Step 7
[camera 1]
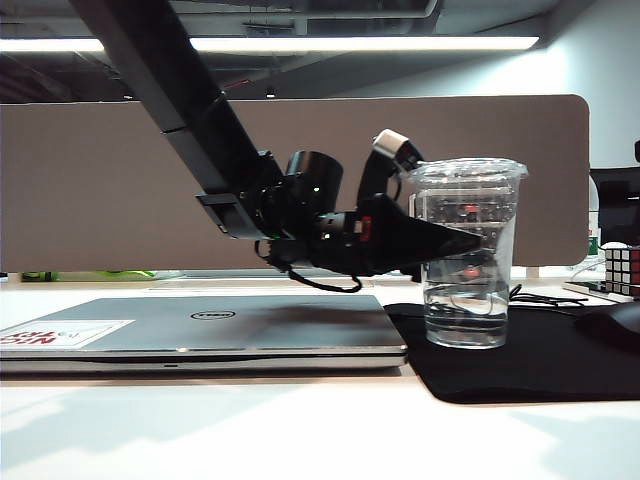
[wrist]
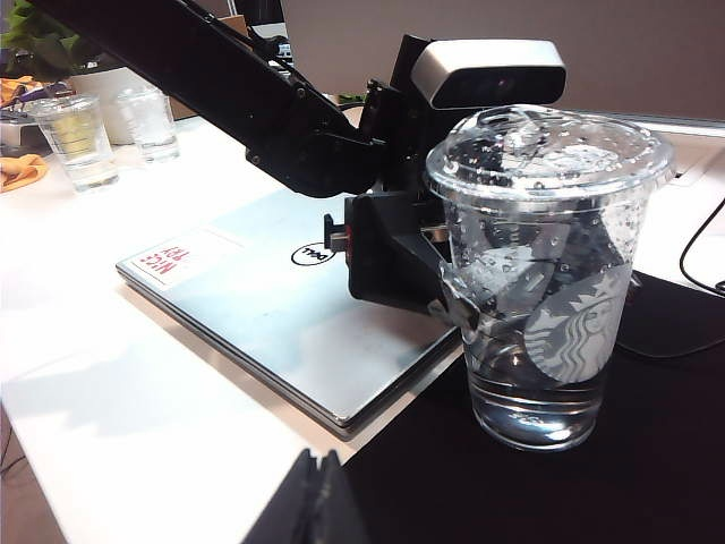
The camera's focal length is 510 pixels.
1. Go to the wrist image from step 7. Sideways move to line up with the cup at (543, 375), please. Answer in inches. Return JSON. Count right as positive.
{"right_in": 3.3}
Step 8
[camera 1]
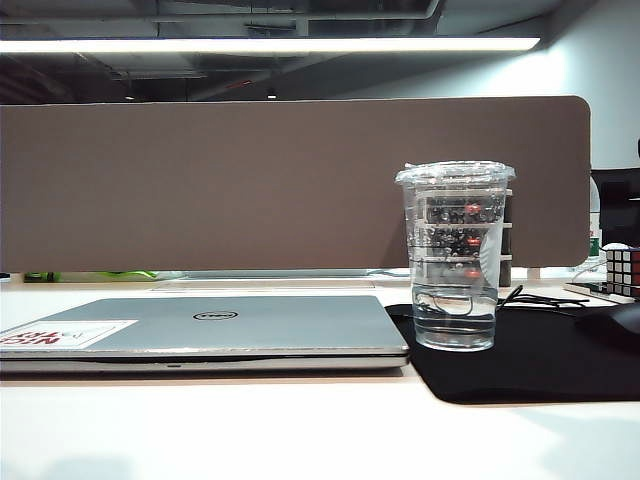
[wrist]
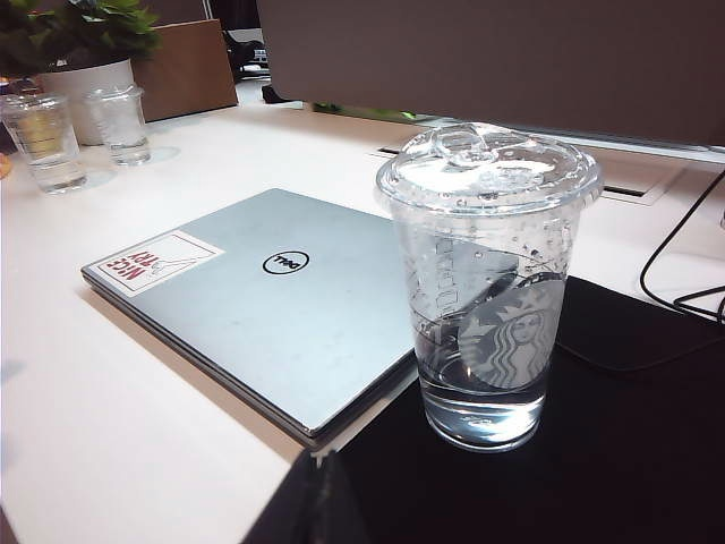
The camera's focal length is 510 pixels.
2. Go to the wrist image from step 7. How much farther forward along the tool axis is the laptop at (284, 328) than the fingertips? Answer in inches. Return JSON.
{"estimate_in": 8.7}
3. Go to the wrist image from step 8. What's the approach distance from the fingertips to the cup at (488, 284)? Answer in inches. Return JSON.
{"estimate_in": 4.6}
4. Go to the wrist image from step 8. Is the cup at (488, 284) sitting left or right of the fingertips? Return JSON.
{"estimate": "right"}
